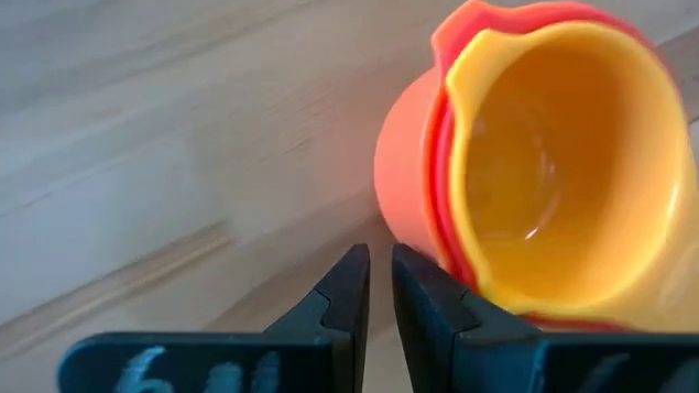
Query: Estimate the camera's range to the yellow measuring cup at [553, 163]. Reply in plain English.
Result: It's about 4.6 inches away.
Query: Taking 6 inches as the threshold, is the spot at pixel [208, 62] beyond it from the camera?
Result: nope
Query: How far away from the viewer does the spot at pixel [530, 295] sit? Reply in plain English.
Result: 3.4 inches from the camera.
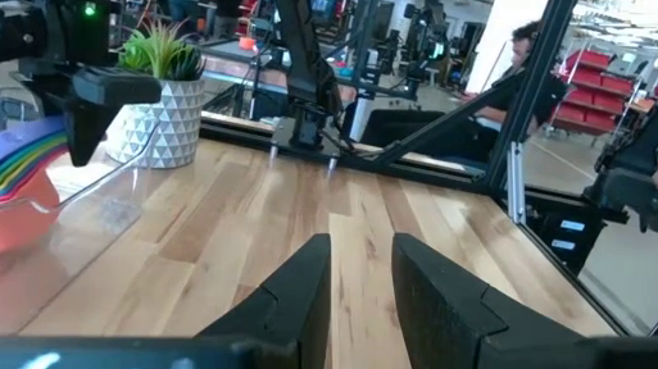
Query: Estimate the camera's range to the spot at pixel [231, 92]. Reply in plain English.
Result: It's about 65.1 inches away.
Query: Taking 5.9 inches as the threshold, is the spot at pixel [33, 63] beyond it from the camera?
Result: yep
Query: How far away from the viewer does the spot at pixel [311, 192] sit? Reply in plain English.
Result: 24.5 inches from the camera.
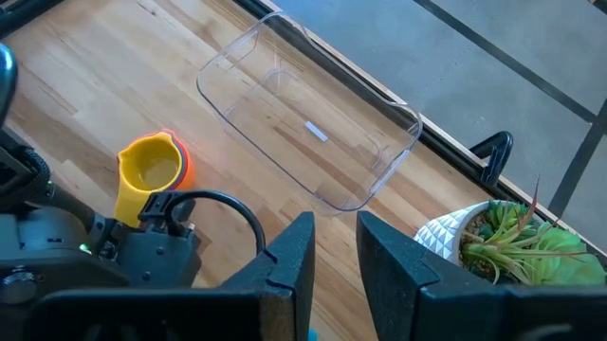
Query: Estimate the camera's range to the orange cup at [152, 170]. Reply in plain English.
Result: It's about 16.0 inches away.
Query: Taking 8.1 inches as the threshold, is the spot at pixel [498, 242] beyond it from the camera?
Result: yep
Query: How far away from the viewer does the spot at pixel [344, 58] sit? Reply in plain English.
Result: 20.6 inches from the camera.
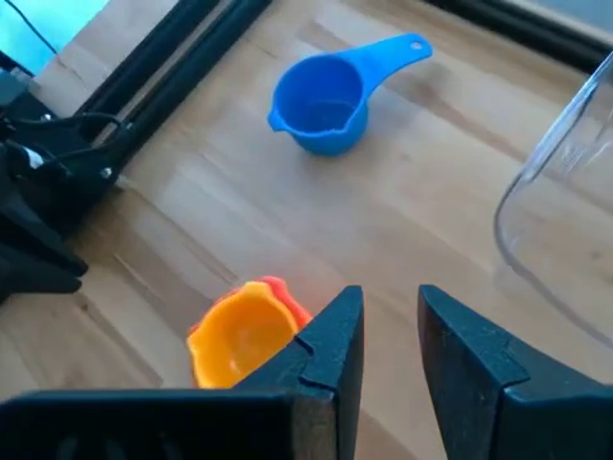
Query: Estimate the camera's range to the blue cup at [319, 109]. Reply in plain English.
Result: It's about 14.5 inches away.
Query: Taking 5 inches as the threshold, is the spot at pixel [567, 174] beyond it from the camera?
Result: yep
Query: How far away from the viewer does the spot at pixel [272, 87] sit? Reply in plain English.
Result: 16.0 inches from the camera.
